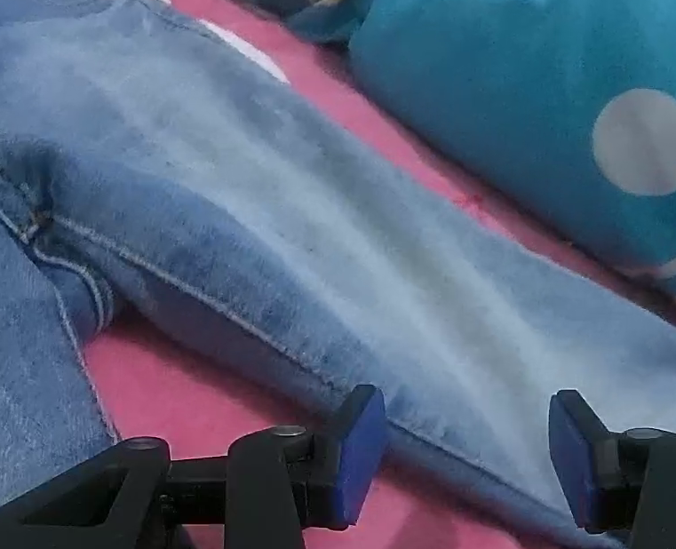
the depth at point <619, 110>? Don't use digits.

thirty-two centimetres

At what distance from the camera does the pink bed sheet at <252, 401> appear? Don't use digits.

eighteen centimetres

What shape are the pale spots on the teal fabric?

Round dots

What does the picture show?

A robot gripper is held over a pair of blue jeans lying on a pink surface, with a teal item with white spots nearby.

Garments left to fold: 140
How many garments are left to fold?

There are 140 garments left to fold.

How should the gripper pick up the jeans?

Pinch a fold of the denim

